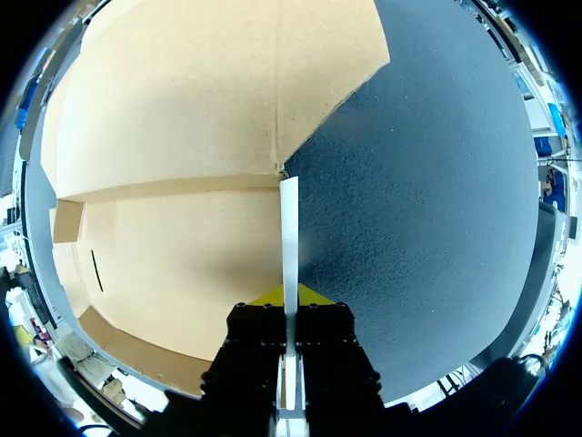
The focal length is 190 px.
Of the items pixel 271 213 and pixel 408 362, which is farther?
pixel 408 362

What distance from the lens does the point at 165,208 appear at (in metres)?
0.099

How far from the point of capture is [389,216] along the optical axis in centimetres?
10.3

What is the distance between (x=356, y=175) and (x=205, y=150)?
87 mm

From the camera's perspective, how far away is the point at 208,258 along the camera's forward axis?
0.341ft

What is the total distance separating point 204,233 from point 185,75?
111 millimetres

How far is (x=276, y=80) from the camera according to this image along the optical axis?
92 mm

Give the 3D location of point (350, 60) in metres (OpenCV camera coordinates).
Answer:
(0.038, -0.103, 0.089)

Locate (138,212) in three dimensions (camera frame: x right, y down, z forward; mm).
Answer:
(-105, -4, 99)

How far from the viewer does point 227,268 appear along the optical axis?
105 millimetres

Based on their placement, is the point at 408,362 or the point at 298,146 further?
the point at 408,362

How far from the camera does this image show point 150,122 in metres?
0.093

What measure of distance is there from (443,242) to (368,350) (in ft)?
0.330

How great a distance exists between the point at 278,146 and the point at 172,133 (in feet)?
0.232

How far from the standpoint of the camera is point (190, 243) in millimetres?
102

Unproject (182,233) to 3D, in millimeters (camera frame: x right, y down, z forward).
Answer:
(-66, 9, 101)

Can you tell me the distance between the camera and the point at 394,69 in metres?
0.089

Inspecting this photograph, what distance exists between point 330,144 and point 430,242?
93 mm

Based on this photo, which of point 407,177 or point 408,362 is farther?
point 408,362

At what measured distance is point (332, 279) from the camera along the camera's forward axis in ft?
0.353

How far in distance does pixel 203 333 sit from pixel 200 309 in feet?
0.080
